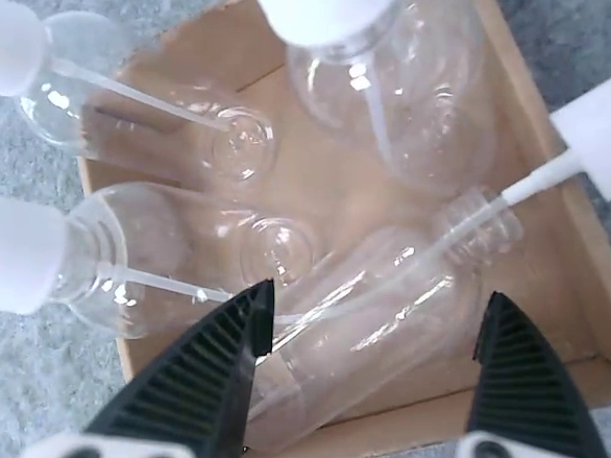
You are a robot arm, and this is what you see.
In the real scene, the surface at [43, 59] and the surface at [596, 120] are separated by 0.140 m, point to point.
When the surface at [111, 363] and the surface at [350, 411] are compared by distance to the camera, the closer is the surface at [350, 411].
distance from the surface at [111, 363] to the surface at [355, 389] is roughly 0.135 m
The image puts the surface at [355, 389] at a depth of 0.185 m.
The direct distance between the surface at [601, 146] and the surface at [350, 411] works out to 0.132 m.
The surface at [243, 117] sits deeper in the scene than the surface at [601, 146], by 0.118 m.
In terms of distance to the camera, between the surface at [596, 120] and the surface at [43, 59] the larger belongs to the surface at [43, 59].
